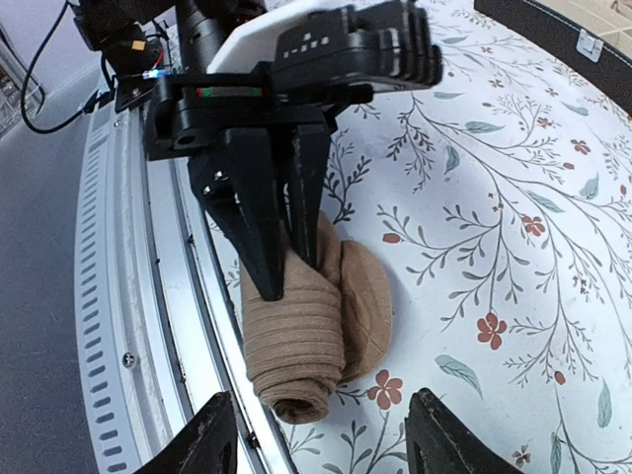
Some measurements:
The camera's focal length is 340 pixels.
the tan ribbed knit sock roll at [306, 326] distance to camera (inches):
5.5
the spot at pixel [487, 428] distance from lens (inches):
5.2
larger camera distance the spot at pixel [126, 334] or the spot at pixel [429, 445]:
spot at pixel [126, 334]
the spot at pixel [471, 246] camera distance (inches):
7.1
